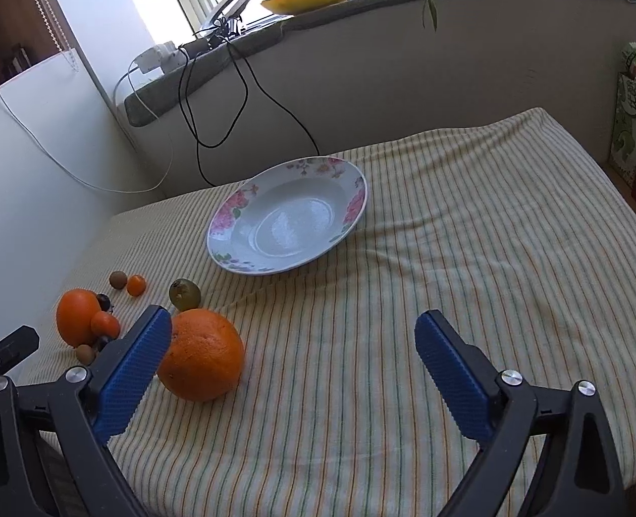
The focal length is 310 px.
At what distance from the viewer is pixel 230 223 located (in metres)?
0.341

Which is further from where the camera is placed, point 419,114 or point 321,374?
point 419,114

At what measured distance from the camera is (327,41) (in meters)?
0.437

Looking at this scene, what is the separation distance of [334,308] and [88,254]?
0.508 m

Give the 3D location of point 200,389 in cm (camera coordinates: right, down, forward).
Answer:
(-7.9, 9.3, 19.3)

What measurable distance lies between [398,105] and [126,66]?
26.69 inches

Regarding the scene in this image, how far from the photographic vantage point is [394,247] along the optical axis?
0.879ft

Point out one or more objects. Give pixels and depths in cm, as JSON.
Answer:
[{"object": "counter", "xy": [465, 258], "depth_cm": 23.5}, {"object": "white floral-rimmed plate", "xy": [233, 207], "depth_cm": 35.4}]

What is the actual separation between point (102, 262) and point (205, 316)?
0.360 meters

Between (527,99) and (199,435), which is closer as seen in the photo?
(199,435)

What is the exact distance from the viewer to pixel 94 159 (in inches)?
20.62

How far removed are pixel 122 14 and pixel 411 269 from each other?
3.094 ft

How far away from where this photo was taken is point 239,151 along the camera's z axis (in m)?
0.617

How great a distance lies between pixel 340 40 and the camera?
0.434m

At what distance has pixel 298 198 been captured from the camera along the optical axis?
1.159 ft

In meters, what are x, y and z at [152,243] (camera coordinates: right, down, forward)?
(-0.247, -0.019, 0.421)

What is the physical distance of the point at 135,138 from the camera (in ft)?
2.000

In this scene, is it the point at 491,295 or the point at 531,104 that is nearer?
the point at 491,295
